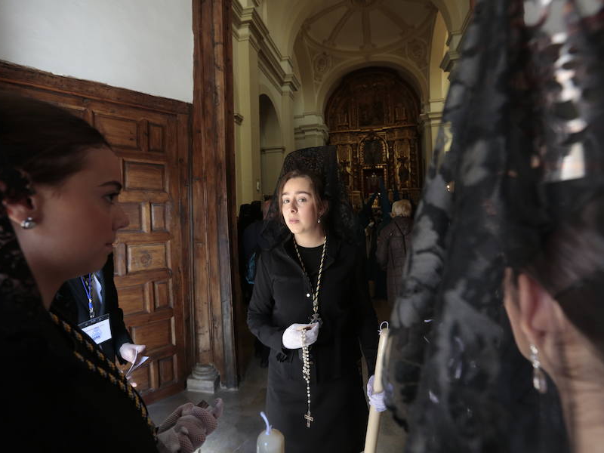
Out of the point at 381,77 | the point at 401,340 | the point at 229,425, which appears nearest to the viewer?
the point at 401,340

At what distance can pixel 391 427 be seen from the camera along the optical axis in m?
2.99

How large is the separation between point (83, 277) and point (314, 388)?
1.48 meters

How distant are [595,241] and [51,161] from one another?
0.84m

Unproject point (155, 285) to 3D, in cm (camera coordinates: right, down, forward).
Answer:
(-139, 56, 345)

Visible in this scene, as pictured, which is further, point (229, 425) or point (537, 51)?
point (229, 425)

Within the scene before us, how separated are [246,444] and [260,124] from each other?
832 cm

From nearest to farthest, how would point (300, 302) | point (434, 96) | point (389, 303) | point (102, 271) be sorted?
point (300, 302)
point (102, 271)
point (389, 303)
point (434, 96)

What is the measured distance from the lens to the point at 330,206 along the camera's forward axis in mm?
2117

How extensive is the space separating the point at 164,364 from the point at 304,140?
424 inches

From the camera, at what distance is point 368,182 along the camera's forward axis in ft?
52.8

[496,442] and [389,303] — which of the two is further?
[389,303]

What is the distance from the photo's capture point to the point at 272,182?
9.78 meters

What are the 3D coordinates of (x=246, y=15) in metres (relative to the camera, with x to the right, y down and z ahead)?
(-0.99, -3.79, 6.49)

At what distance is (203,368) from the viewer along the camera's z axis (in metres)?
3.66

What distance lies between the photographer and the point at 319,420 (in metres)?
1.75

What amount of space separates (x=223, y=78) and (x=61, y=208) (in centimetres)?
329

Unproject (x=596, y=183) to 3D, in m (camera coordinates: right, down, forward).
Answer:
(0.31, -0.05, 0.37)

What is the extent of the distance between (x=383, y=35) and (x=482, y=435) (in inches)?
597

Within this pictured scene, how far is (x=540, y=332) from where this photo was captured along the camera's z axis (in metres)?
0.43

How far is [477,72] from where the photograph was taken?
0.48m

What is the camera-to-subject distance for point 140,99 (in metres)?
3.31

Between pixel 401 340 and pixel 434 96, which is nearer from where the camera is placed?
pixel 401 340
